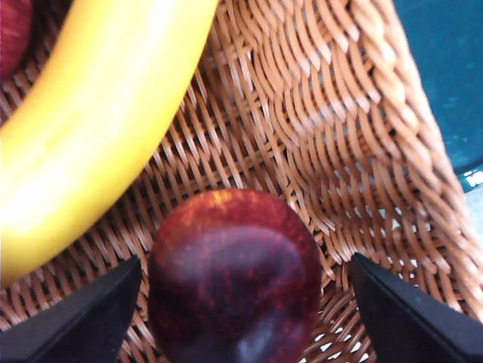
Q1. Looking through the wrist camera, on which side of the gripper would you find the yellow banana: left or right?
(A) right (B) left
A1. B

Q2. Sorting by position in the frame with the lowest in the image listed first, which of the yellow banana or the plum comes first?
(A) the plum (B) the yellow banana
A2. A

Q3. If a robot misplaced the plum onto the yellow banana's location, which direction in the image fixes it, left or right?
(A) right (B) left
A3. A

Q4. Viewing this photo on a small screen that starts at the top and scrolls down, which of the yellow banana or the plum comes into view first?
(A) the yellow banana (B) the plum
A4. A

